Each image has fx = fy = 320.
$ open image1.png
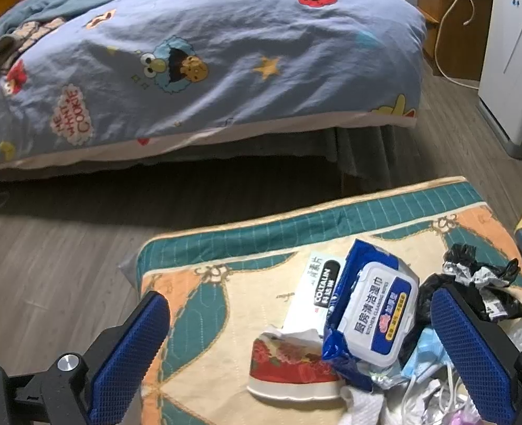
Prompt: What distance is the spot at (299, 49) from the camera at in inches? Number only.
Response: 19.8

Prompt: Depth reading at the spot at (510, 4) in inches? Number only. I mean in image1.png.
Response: 24.8

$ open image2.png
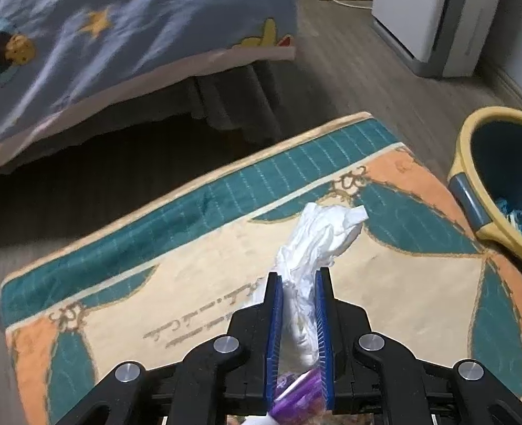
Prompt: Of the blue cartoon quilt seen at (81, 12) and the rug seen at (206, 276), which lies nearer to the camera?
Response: rug

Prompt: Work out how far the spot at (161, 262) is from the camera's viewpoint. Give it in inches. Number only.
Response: 11.7

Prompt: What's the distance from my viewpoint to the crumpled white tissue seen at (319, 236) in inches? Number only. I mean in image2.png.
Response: 5.9

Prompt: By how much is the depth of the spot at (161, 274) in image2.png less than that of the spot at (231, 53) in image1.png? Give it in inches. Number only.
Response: 10.2

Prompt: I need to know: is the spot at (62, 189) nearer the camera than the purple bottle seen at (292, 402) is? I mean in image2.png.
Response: no

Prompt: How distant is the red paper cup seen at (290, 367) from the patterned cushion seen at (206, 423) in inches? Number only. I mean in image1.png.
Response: 4.3

